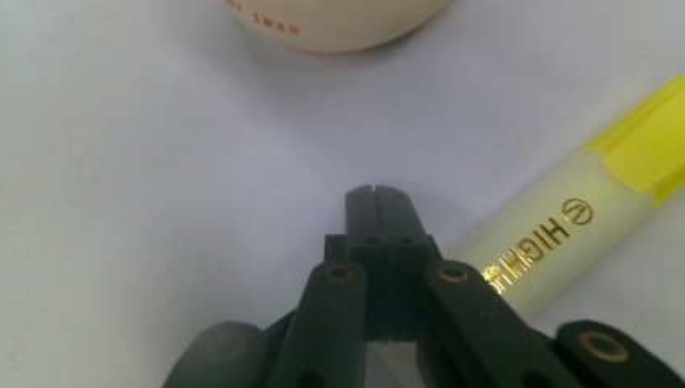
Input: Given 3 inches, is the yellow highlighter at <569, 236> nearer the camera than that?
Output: No.
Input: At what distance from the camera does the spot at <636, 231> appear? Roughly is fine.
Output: Roughly 4 inches from the viewpoint.
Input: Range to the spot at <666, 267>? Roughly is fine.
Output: Maybe 4 inches.
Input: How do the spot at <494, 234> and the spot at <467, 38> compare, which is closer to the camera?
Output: The closer one is the spot at <494, 234>.
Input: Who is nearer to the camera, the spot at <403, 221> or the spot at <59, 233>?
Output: Should be the spot at <403, 221>.
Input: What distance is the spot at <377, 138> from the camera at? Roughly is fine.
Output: It's 5 inches away.
